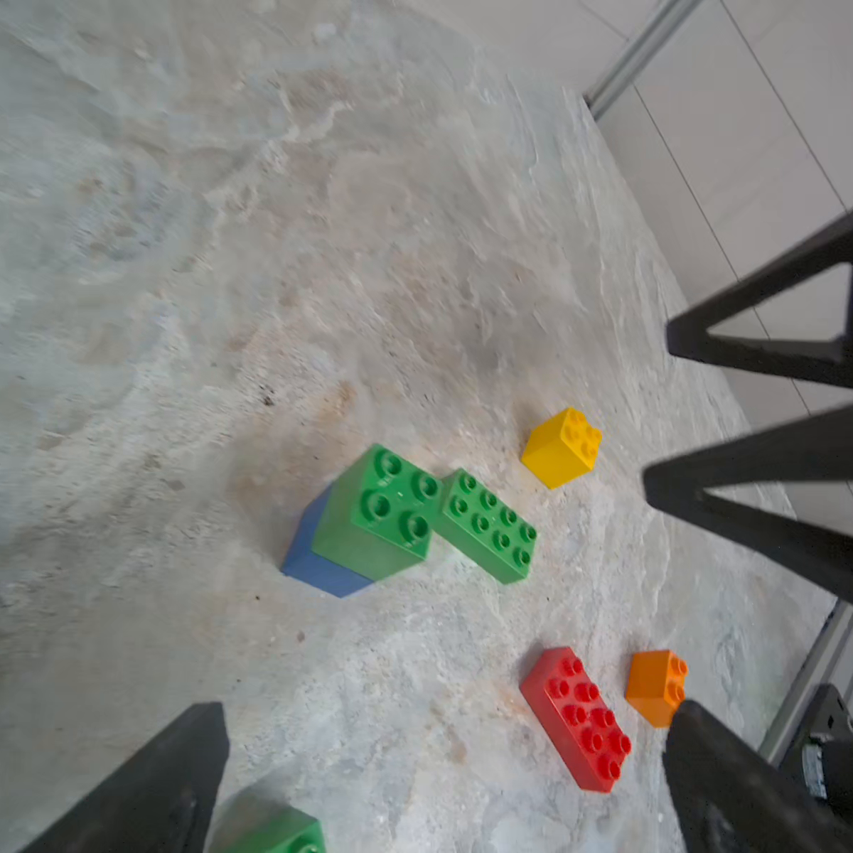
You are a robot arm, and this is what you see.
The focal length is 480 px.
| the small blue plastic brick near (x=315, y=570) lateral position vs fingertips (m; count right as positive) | -0.052 |
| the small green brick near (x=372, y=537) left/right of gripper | left |
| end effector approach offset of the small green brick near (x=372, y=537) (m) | 0.066 |
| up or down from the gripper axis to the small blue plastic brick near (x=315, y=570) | down |
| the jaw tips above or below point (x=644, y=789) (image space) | above |
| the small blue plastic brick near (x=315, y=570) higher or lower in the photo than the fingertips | higher |
